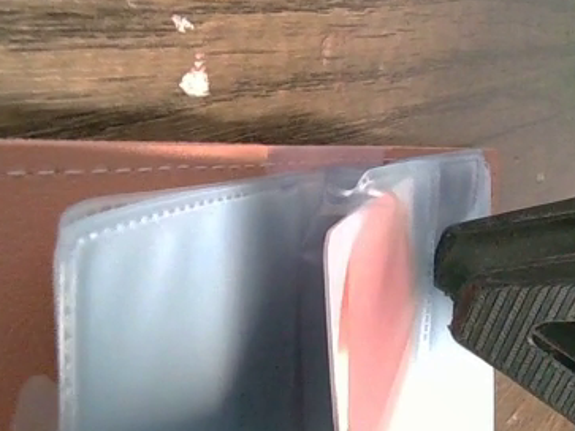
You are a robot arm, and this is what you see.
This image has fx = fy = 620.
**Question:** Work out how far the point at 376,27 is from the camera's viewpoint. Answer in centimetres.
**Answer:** 12cm.

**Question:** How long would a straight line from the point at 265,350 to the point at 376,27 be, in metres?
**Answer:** 0.07m.

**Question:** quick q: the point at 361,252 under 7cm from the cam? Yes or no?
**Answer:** No.

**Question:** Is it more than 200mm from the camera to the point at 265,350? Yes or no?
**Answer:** No.

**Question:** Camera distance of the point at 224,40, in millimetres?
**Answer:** 94mm.

